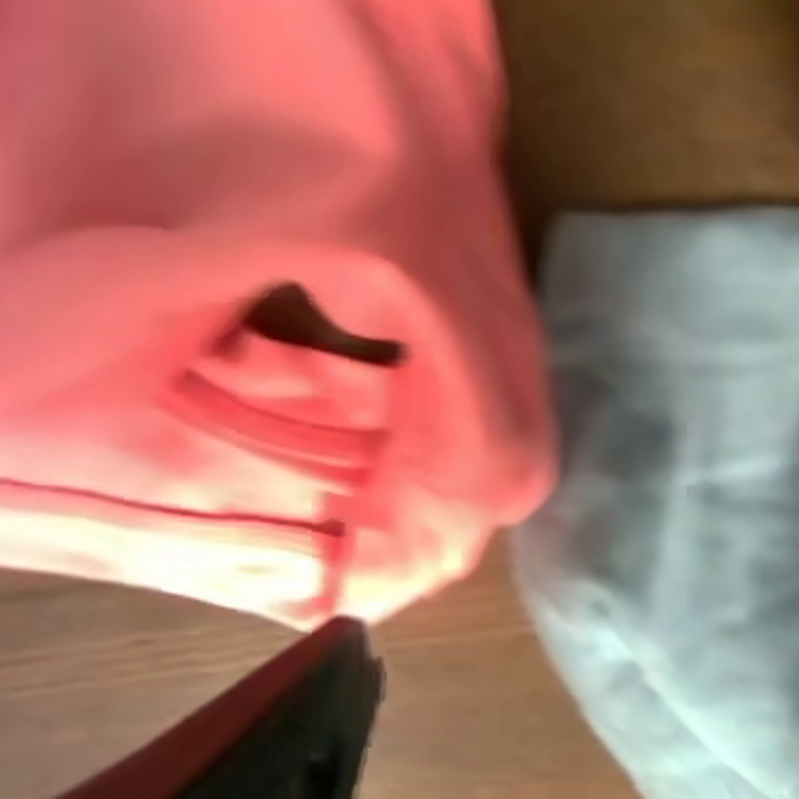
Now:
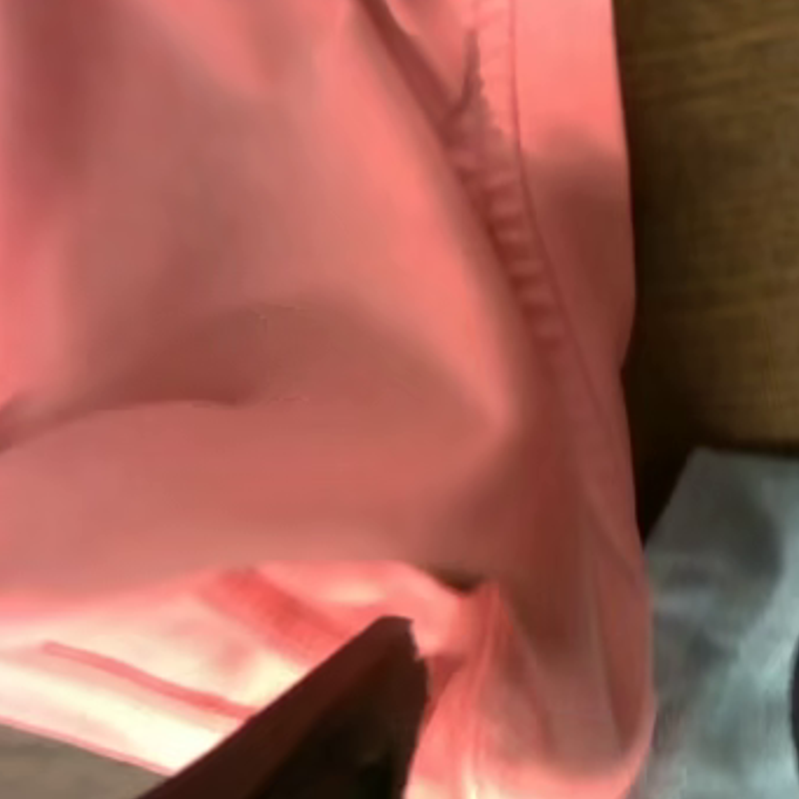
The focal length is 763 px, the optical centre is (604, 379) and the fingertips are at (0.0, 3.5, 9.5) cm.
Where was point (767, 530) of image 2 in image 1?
[631, 276]
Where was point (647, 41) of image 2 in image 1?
out of view
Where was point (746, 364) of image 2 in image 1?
[599, 136]
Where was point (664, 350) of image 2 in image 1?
[529, 133]
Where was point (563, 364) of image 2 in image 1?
[445, 131]
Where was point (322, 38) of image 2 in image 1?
out of view
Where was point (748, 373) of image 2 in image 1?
[602, 144]
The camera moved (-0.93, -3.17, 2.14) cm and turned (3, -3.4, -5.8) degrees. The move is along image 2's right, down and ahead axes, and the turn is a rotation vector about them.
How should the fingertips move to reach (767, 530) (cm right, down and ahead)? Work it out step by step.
In image 1: (631, 276)
Lens distortion: small
Corrected for the turn = (631, 276) rotated by (-3, 3.4, 5.8) degrees = (684, 322)
Disparity in y = 322 - 530 = -208 px
Pixels from centre = 322 - 379 = -57 px
Depth = (focal length * move down - pixels from centre * move ahead) / disparity = (763 * (-3.17) - (-57) * 2.14) / (-208) = (-2418.71 - (-121.98)) / (-208) = -2296.73 / (-208) = 11.0 cm
Right of the camera = (x - centre x) * depth / focal length = (767 - 604) * 11.0 / 763 = 2.3 cm
Down from the camera = (y - centre y) * depth / focal length = (530 - 379) * 11.0 / 763 = 2.2 cm
From the fingertips = (right, down, depth) - fingertips = (2.3, 2.2, 11.0) - (0.0, 3.5, 9.5) = (2.3, -1.3, 1.5) cm
If I closed now, would that point be between the fingertips? no
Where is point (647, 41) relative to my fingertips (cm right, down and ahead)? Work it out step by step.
In image 1: out of view, so can't triangulate
Depth ≈ 10.6 cm
Right of the camera = (x - centre x) * depth / focal length = (647 - 604) * 10.6 / 763 = 0.6 cm
Down from the camera = (y - centre y) * depth / focal length = (41 - 379) * 10.6 / 763 = -4.7 cm
From the fingertips = (right, down, depth) - fingertips = (0.6, -4.7, 10.6) - (0.0, 3.5, 9.5) = (0.6, -8.2, 1.1) cm
If I closed now, would that point be between the fingertips? no
